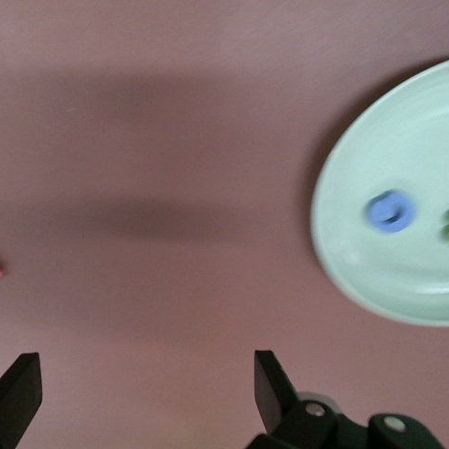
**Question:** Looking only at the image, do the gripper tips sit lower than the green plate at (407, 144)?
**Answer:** yes

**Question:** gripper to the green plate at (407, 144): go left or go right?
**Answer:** right

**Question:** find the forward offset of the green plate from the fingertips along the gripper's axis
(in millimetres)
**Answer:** ~104 mm

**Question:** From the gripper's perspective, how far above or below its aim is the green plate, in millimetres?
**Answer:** up: 107 mm

